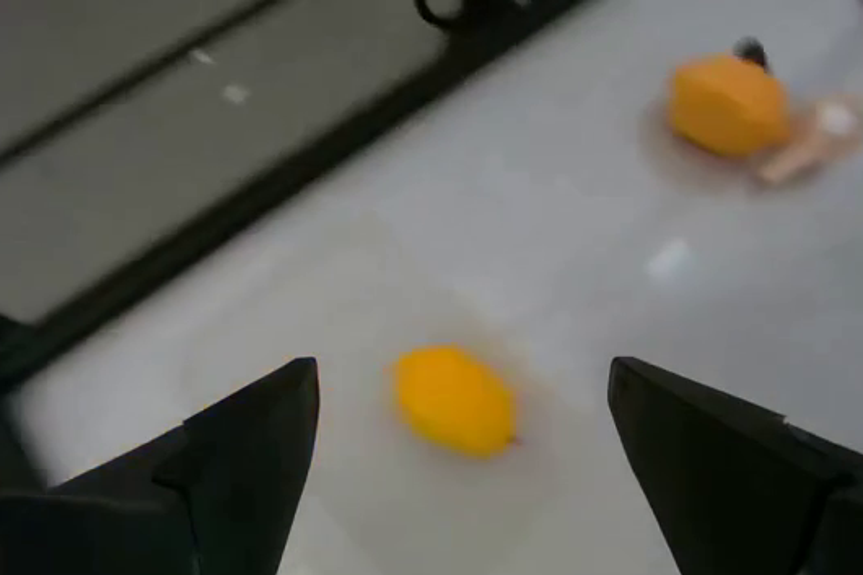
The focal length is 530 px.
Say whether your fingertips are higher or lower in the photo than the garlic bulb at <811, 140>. lower
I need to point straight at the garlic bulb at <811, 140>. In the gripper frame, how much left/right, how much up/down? 23.2 centimeters to the right, 3.7 centimeters up
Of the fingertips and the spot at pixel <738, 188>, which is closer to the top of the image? the spot at pixel <738, 188>
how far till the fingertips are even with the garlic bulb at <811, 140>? 23.9 centimeters
